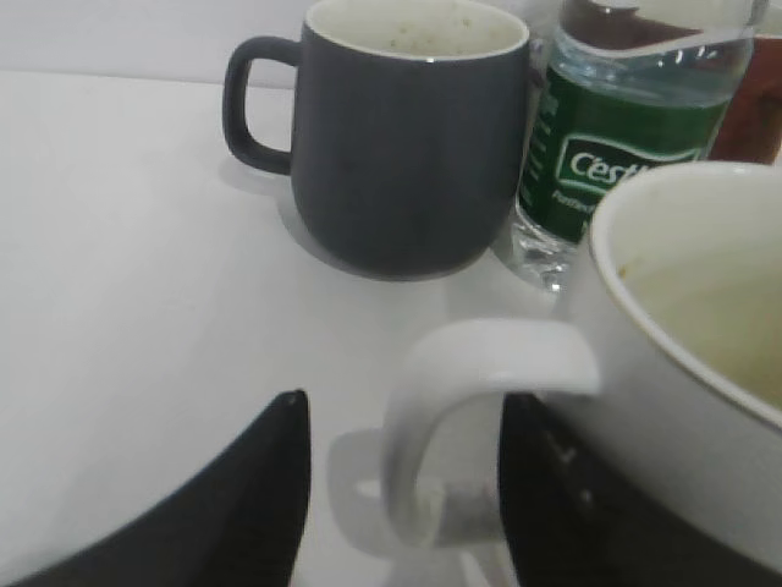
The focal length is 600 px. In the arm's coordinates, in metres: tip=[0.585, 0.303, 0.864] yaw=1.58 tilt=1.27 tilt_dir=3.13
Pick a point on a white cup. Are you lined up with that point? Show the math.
White cup: at (683, 368)
Where the gripper would land if lowered vertically: (387, 540)
Offset right in the picture ≈ 0.035 m
Offset up in the picture ≈ -0.019 m (as if seen from straight overhead; perspective puts the point's pixel above the landing spot)
Picture right, in the arm's axes = (cos(yaw), sin(yaw)) = (cos(1.58), sin(1.58)) = (-0.009, 1.000)
Picture up, in the arm's axes = (-sin(yaw), cos(yaw)) = (-1.000, -0.009)
Move = offset right × picture right + offset up × picture up = 0.035 × (-0.009, 1.000) + (-0.019) × (-1.000, -0.009) = (0.019, 0.035) m
New position = tip + move = (0.585, 0.303) + (0.019, 0.035) = (0.604, 0.338) m
Length of the move = √(0.019² + 0.035²) = 0.040 m
Lined up (within 0.02 m)? 0.040 ≥ 0.02, so no
